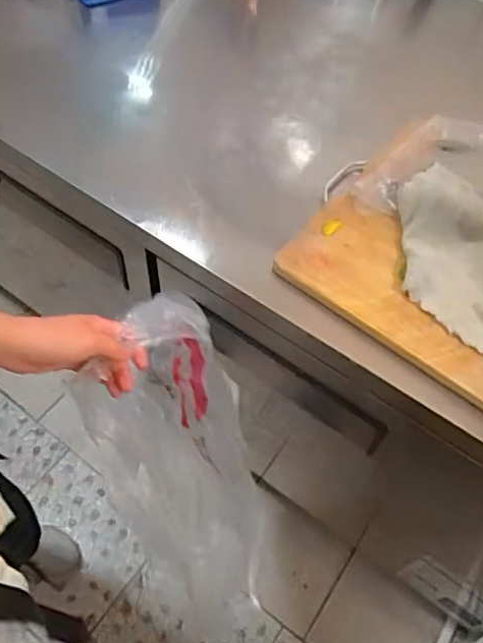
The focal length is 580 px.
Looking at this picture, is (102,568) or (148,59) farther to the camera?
(102,568)

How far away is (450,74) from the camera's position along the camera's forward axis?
1027mm

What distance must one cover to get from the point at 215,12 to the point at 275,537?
1.038 m

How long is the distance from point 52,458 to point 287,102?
36.51 inches

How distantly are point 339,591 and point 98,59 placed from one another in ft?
3.691

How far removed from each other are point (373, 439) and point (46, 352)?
17.48 inches

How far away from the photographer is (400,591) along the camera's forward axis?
1.202 meters

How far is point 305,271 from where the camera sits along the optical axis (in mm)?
666

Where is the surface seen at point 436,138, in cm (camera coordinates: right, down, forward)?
(26.4, -24.8, 77.1)

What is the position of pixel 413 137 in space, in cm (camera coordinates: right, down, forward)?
(23.7, -25.4, 78.5)

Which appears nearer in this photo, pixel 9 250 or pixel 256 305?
pixel 256 305

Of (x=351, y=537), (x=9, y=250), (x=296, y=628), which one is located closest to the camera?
(x=351, y=537)

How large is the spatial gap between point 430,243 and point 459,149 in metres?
0.155

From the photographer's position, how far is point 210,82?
2.910 ft

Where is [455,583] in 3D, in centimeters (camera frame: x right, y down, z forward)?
(34.1, 41.6, 94.3)

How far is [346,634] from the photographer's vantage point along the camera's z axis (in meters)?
1.188

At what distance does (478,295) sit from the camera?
2.111ft

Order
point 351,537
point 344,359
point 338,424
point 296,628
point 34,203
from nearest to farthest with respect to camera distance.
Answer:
point 344,359 → point 338,424 → point 34,203 → point 351,537 → point 296,628

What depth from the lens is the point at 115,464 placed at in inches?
25.70

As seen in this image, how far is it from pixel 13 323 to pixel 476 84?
917 millimetres

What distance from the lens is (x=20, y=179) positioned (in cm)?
84.4

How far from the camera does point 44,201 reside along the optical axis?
858mm

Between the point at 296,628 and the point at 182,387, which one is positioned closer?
the point at 182,387
